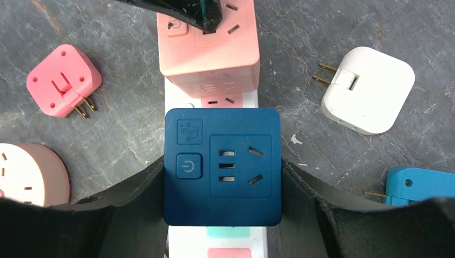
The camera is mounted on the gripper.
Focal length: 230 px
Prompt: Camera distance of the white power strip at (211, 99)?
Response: 18.9 cm

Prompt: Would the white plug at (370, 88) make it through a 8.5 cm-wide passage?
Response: yes

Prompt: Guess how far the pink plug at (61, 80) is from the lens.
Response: 22.9 cm

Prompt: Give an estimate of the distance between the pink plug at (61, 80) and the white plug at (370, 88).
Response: 28.5 cm

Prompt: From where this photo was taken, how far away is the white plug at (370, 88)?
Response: 18.8 cm

